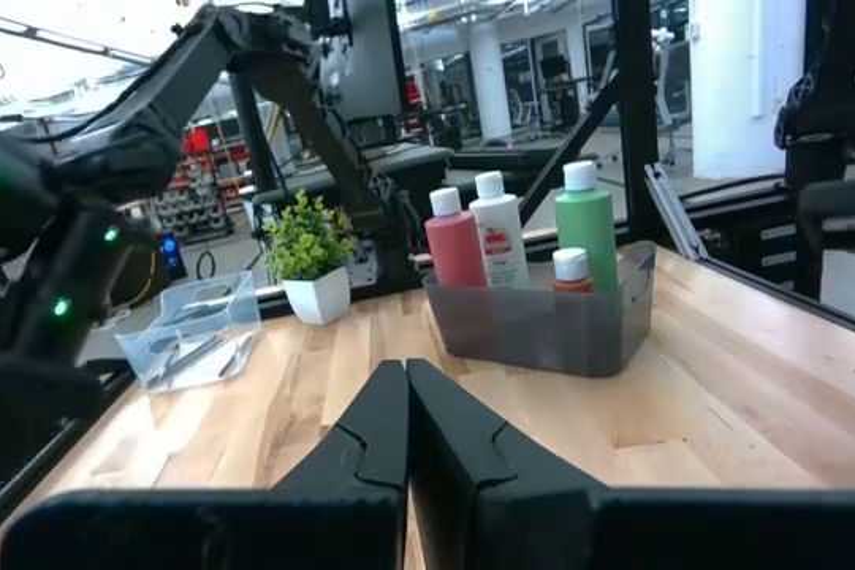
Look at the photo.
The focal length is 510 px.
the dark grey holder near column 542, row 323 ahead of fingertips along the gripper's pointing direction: 0.315 m
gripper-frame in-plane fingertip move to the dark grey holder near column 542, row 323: 0.150 m to the right, 0.126 m down
